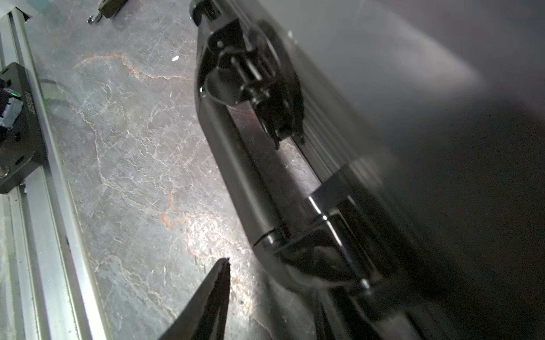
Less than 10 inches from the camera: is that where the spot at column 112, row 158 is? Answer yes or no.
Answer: yes
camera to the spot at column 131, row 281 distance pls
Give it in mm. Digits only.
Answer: 137
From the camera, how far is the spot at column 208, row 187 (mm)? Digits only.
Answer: 147
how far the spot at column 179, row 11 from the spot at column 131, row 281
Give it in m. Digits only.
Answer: 0.274
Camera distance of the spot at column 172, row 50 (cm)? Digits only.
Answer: 21.3
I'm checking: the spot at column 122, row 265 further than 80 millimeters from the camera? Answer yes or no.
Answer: yes
